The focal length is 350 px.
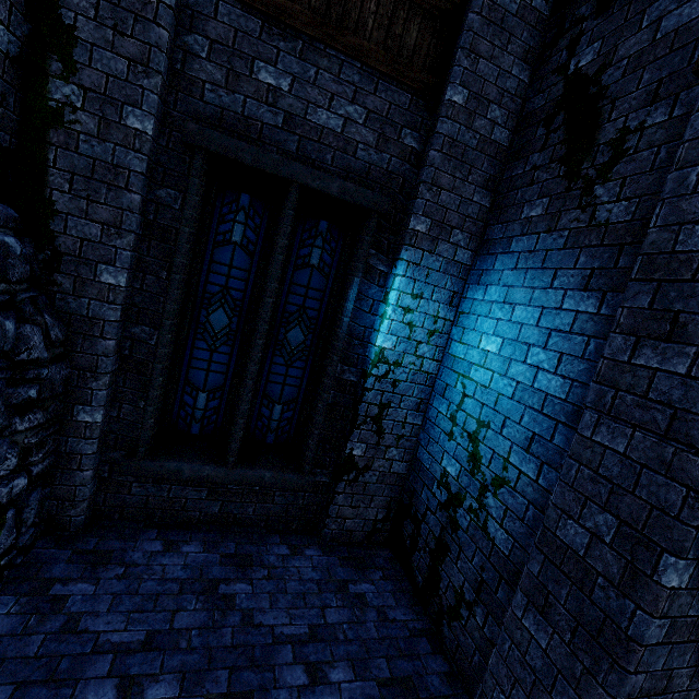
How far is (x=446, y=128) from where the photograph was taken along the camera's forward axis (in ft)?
13.4

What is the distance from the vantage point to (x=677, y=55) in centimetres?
275

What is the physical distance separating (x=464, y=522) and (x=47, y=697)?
374 centimetres

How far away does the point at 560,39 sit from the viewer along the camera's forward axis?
402 centimetres

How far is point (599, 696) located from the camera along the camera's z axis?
209 centimetres

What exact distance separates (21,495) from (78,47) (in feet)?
13.5

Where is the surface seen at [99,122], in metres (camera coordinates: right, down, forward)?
(-2.30, -2.09, 3.22)

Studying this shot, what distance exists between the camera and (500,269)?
4.16 m

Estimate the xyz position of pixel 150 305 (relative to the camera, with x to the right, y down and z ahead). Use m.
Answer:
(-2.22, -0.49, 3.90)

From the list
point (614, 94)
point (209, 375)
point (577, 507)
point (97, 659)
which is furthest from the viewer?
point (209, 375)

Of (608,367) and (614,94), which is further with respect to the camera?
(614,94)

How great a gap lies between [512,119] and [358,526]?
567 cm

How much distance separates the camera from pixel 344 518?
15.8ft

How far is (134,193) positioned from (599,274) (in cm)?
434

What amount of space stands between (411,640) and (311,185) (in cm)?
510

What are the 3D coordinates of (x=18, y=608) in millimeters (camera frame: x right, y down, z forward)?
(-2882, 2256, 3039)

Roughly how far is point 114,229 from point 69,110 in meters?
1.04

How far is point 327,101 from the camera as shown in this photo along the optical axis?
3947 mm

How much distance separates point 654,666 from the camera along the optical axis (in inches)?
80.7

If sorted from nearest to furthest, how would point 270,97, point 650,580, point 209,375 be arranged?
point 650,580, point 270,97, point 209,375

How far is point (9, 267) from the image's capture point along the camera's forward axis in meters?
2.87

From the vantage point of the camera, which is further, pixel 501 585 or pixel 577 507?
pixel 501 585

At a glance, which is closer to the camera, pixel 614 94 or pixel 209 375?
pixel 614 94
